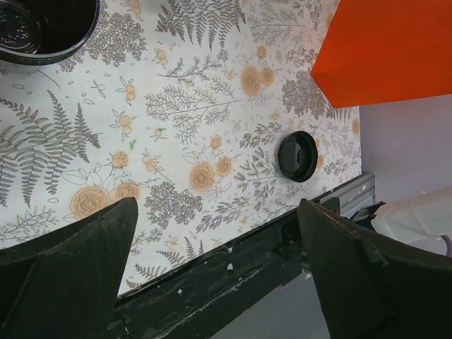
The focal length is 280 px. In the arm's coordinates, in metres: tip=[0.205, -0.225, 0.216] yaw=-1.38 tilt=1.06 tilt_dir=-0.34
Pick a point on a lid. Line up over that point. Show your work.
Lid: pixel (297, 155)
Spot straight below the gripper: (97, 184)
Gap right in the image ≈ 0.345 m
Gap up in the image ≈ 0.041 m
Image right, in the arm's axes = (cos(yaw), sin(yaw)) = (cos(-1.38), sin(-1.38)) = (0.190, -0.982)
Image up, in the arm's axes = (-sin(yaw), cos(yaw)) = (0.982, 0.190)
Move = gap right × image right + gap up × image up = 0.345 × (0.190, -0.982) + 0.041 × (0.982, 0.190) = (0.106, -0.331) m
Target = tip + move = (0.205, -0.225) + (0.106, -0.331) = (0.311, -0.556) m
Length of the move = √(0.106² + (-0.331)²) = 0.348 m
Lined up already (within 0.02 m)? 0.348 ≥ 0.02, so no
